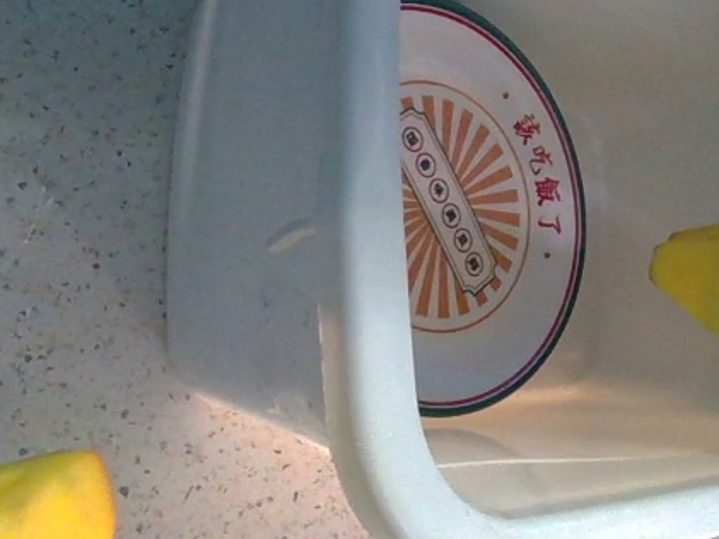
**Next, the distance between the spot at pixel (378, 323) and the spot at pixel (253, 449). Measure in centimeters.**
That's roughly 19.2 centimeters.

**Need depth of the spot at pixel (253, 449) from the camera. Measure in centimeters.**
Maybe 29.1 centimeters.

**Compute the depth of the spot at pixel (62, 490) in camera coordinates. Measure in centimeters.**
Estimated at 8.8 centimeters.

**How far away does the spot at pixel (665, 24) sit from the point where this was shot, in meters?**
It's 0.324 meters away.

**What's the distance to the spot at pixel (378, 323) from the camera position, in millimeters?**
Roughly 117 millimeters.

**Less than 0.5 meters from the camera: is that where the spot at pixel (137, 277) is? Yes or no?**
Yes.

